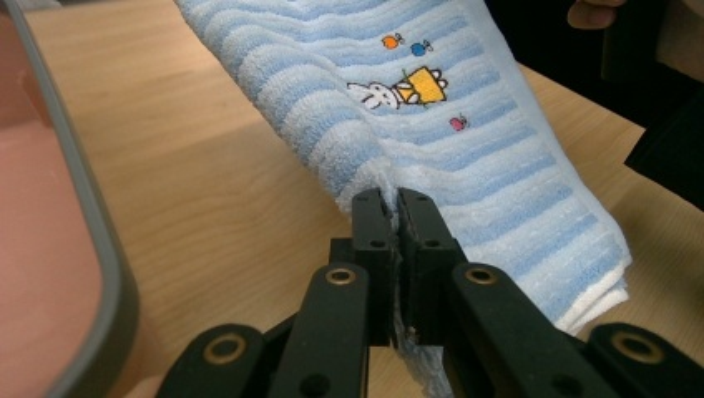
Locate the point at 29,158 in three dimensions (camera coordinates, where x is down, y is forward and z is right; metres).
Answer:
(-0.027, 0.236, -0.213)

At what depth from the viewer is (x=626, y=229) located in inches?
9.76

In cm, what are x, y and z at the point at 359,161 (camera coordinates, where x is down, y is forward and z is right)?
(-1.3, 12.7, 0.2)

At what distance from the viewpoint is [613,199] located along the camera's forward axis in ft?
0.876

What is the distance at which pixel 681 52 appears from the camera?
190mm

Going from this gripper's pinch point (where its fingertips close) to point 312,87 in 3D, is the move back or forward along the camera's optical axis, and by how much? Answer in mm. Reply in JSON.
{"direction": "forward", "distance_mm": 36}

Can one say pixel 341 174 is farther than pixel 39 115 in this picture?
No

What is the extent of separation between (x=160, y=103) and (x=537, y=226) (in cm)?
28.9

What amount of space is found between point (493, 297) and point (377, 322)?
0.028 m

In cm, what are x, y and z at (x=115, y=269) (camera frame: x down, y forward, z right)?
(1.9, 9.7, -6.4)

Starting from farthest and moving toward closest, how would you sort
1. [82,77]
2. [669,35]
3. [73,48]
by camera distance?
[73,48]
[82,77]
[669,35]

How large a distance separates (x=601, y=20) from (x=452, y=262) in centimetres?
19.6

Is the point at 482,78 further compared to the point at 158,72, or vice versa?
the point at 158,72

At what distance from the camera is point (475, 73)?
197 mm

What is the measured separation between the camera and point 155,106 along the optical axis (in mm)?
290

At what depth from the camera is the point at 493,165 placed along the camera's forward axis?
180 millimetres

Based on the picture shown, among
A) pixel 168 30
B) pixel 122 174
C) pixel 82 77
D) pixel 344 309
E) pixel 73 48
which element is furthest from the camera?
pixel 168 30

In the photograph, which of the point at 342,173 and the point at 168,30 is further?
the point at 168,30

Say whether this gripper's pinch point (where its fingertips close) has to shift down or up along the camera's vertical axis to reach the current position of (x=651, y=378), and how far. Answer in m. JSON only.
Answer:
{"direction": "down", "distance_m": 0.017}

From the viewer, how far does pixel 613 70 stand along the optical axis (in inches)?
8.10

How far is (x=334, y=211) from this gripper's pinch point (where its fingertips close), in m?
0.124

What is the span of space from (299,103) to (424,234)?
0.083 m

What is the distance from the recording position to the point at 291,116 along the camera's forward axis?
14.3cm

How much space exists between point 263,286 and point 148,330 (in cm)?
5.7

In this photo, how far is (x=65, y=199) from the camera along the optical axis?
217 millimetres

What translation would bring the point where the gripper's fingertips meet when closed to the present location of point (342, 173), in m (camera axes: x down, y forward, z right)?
(-0.017, 0.016, -0.013)

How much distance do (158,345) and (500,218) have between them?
0.566 ft
